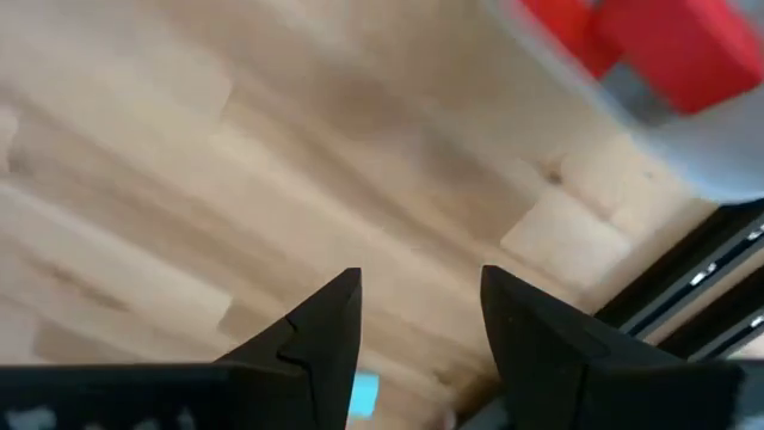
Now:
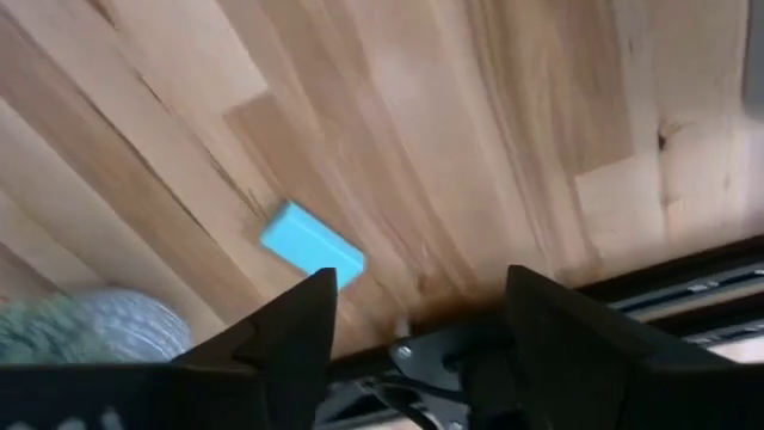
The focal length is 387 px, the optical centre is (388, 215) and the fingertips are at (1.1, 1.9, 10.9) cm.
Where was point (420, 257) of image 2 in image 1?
[420, 358]
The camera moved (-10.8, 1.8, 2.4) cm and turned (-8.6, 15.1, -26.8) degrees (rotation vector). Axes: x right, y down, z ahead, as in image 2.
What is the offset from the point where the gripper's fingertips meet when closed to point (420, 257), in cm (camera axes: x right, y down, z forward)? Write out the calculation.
In image 1: (420, 358)
Lens distortion: small
Corrected for the turn = (420, 358) rotated by (8.6, -15.1, 26.8) degrees = (267, 276)
Disparity in x = 267 - 420 = -153 px
Pixels from centre = 267 - 388 = -121 px
Depth = (focal length * move right - pixels from centre * move ahead) / disparity = (387 * (-10.8) - (-121) * 2.4) / (-153) = (-4179.6 - (-290.4)) / (-153) = -3889.2 / (-153) = 25.4 cm
Right of the camera = (x - centre x) * depth / focal length = (420 - 388) * 25.4 / 387 = 2.1 cm
Down from the camera = (y - centre y) * depth / focal length = (257 - 215) * 25.4 / 387 = 2.8 cm
From the fingertips = (right, down, depth) - fingertips = (2.1, 2.8, 25.4) - (1.1, 1.9, 10.9) = (1.0, 0.9, 14.5) cm
If I closed now, would that point be between the fingertips? no
